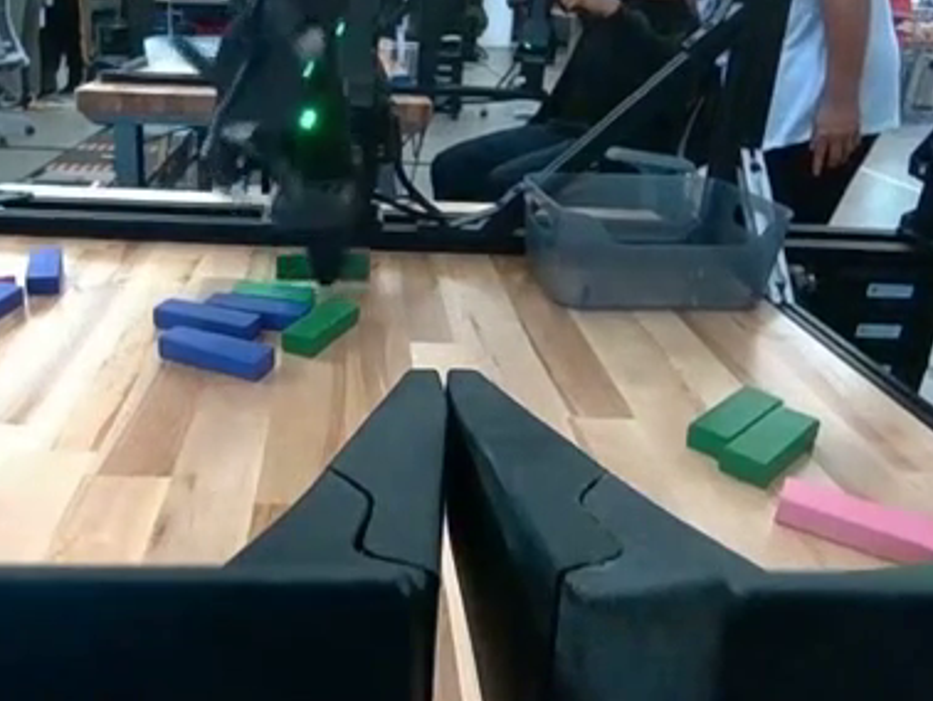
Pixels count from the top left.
**Question:** How much more forward travel do the fingers need to be level with the pink block seen at [899, 536]?
[A] 0.21 m
[B] 1.74 m
[C] 0.86 m
[D] 0.42 m
**Answer:** A

**Question:** How much should the claw move across and up or down to aim at the pink block seen at [899, 536]?
[A] 0.23 m to the right / 0.19 m up
[B] 0.23 m to the left / 0.19 m up
[C] 0.23 m to the right / 0.19 m down
[D] 0.23 m to the left / 0.19 m down
**Answer:** C

